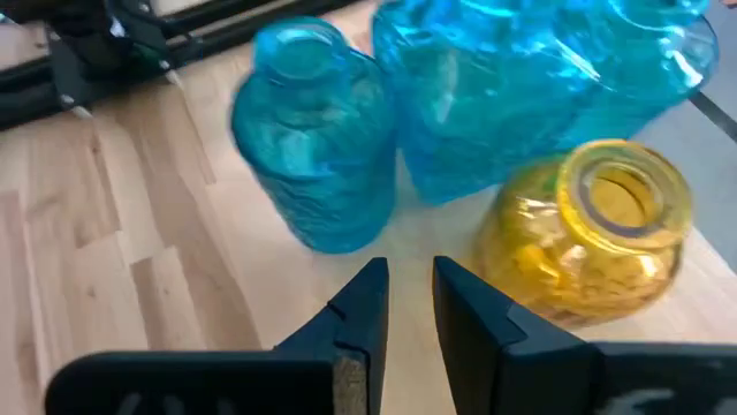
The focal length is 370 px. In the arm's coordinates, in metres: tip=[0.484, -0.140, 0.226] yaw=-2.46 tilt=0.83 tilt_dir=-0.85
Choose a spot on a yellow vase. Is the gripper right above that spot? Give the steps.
Yellow vase: at (587, 224)
Spot straight below the gripper: (400, 354)
Gap right in the picture ≈ 0.057 m
Gap up in the picture ≈ 0.016 m
Picture right, in the arm's axes = (cos(yaw), sin(yaw)) = (cos(-2.46), sin(-2.46)) = (-0.777, -0.630)
Picture up, in the arm's axes = (-sin(yaw), cos(yaw)) = (0.630, -0.777)
Move = gap right × picture right + gap up × picture up = 0.057 × (-0.777, -0.630) + 0.016 × (0.630, -0.777) = (-0.034, -0.048) m
Target = tip + move = (0.484, -0.140) + (-0.034, -0.048) = (0.450, -0.188) m
Length of the move = √((-0.034)² + (-0.048)²) = 0.059 m
Lined up (within 0.02 m)? 0.059 ≥ 0.02, so no
